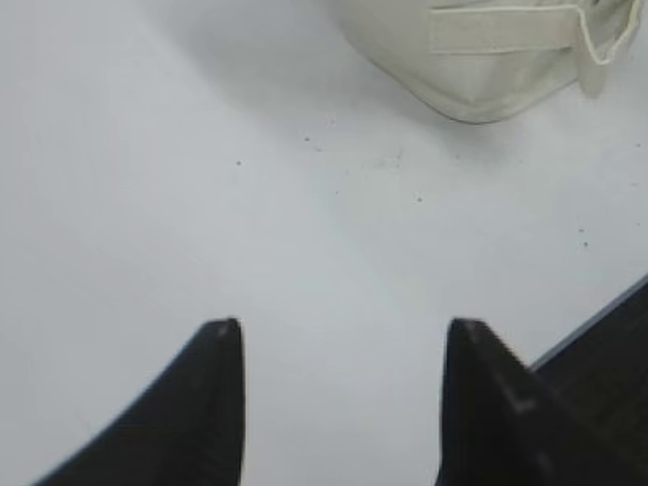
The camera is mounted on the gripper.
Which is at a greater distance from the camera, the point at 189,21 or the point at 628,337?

The point at 628,337

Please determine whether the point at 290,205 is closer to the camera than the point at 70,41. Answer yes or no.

Yes

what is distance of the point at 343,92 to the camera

49.1 cm

